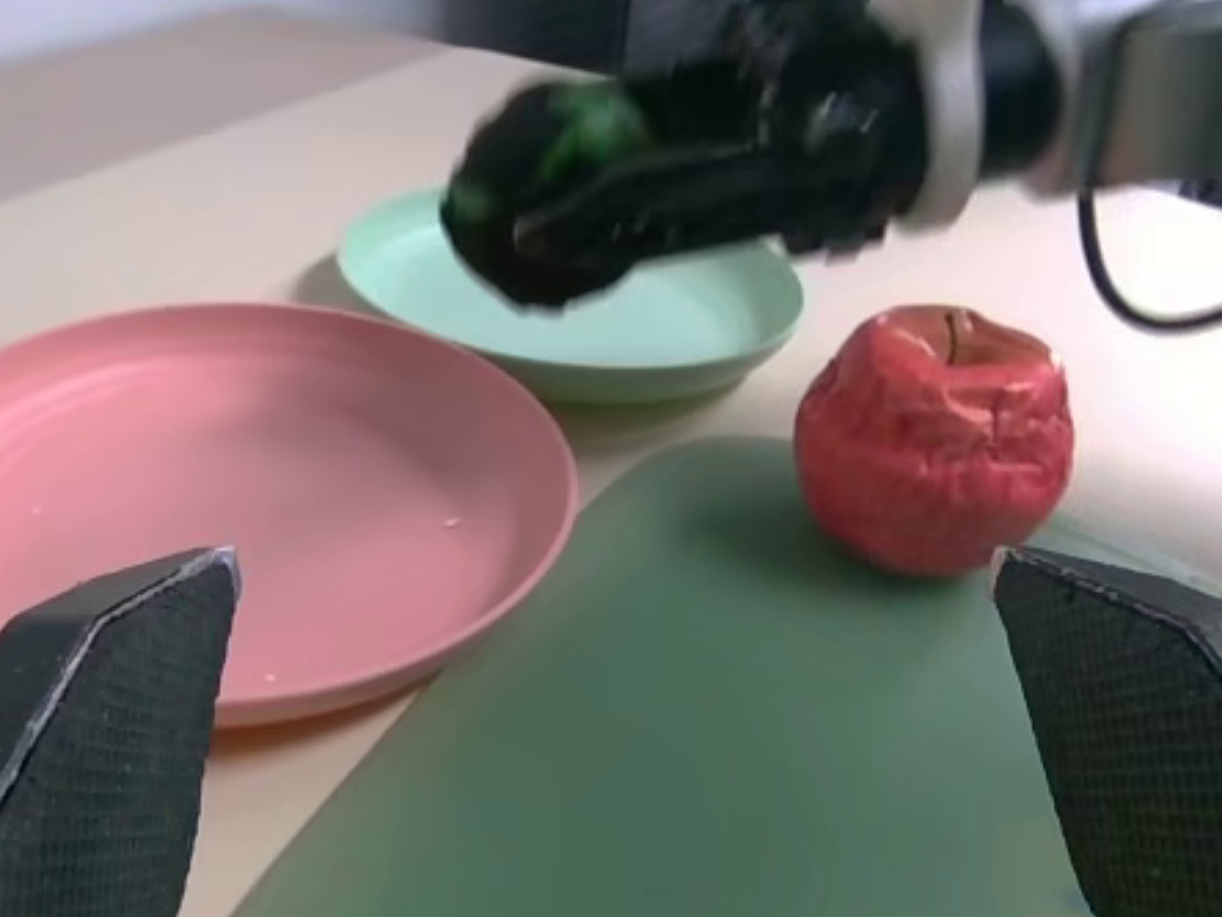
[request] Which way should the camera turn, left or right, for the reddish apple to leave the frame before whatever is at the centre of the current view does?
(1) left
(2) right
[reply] (1)
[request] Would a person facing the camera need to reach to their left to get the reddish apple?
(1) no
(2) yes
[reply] (2)
